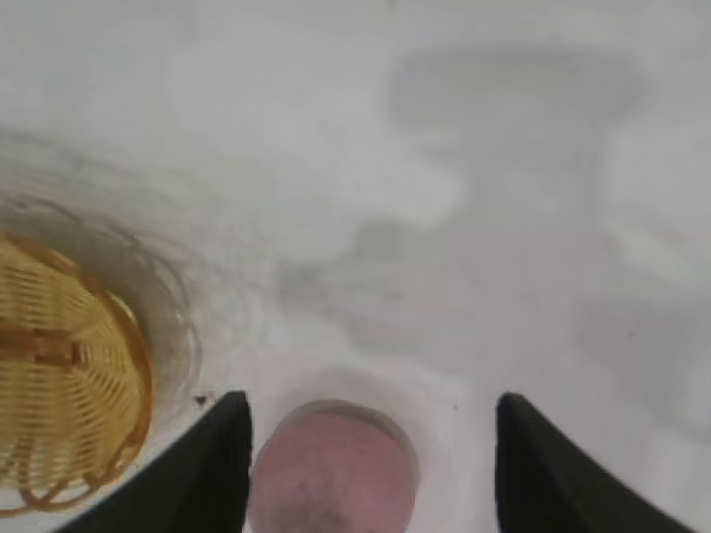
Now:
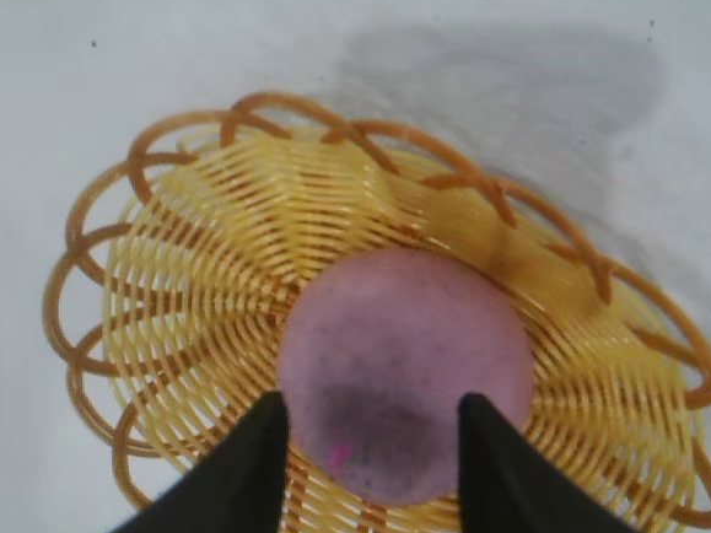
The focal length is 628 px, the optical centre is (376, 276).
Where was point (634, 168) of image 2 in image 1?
[106, 177]
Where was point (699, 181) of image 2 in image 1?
[142, 171]
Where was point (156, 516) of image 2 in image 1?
on the gripper
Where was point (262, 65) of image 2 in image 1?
out of view
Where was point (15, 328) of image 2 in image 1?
out of view
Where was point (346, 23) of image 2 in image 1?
out of view
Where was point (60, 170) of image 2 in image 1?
out of view
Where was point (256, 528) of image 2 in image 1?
on the gripper
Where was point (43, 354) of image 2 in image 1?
out of view
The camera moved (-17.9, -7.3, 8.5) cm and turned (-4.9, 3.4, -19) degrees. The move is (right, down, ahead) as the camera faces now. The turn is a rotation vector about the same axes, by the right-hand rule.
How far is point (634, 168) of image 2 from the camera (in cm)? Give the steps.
Match in image 1: (106, 177)
Lens distortion: small
With the camera's turn undone = (106, 177) rotated by (4.9, -3.4, 19) degrees = (113, 25)
Shift in x = 113 - 634 = -521 px
Pixels from centre = 113 - 376 = -263 px
Depth = (focal length * move right - pixels from centre * move ahead) / shift = (628 * (-17.9) - (-263) * 8.5) / (-521) = (-11241.2 - (-2235.5)) / (-521) = -9005.7 / (-521) = 17.3 cm
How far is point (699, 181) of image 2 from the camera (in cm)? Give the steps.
Match in image 1: (142, 171)
Lens distortion: small
With the camera's turn undone = (142, 171) rotated by (4.9, -3.4, 19) degrees = (152, 32)
Shift in x = 152 - 699 = -547 px
Pixels from centre = 152 - 376 = -224 px
Depth = (focal length * move right - pixels from centre * move ahead) / shift = (628 * (-17.9) - (-224) * 8.5) / (-547) = (-11241.2 - (-1904)) / (-547) = -9337.2 / (-547) = 17.1 cm
